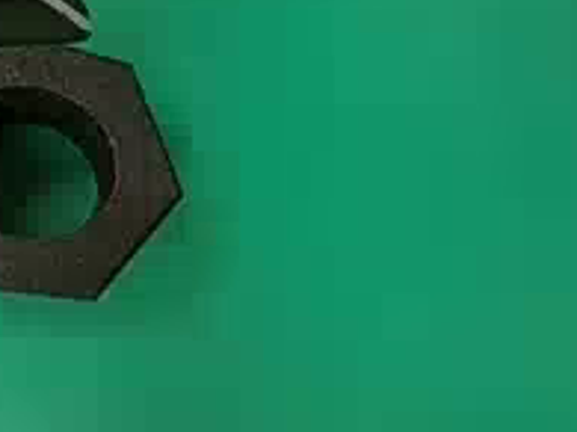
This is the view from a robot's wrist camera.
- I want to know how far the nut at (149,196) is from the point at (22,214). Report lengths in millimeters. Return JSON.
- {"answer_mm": 65}
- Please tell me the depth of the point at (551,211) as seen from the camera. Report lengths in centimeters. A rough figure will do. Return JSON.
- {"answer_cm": 38}
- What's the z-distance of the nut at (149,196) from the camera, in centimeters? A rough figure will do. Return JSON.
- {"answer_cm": 24}
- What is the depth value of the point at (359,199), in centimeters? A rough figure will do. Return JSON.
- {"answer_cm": 33}
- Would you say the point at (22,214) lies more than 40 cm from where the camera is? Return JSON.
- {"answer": false}
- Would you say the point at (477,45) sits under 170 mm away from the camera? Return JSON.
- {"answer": false}
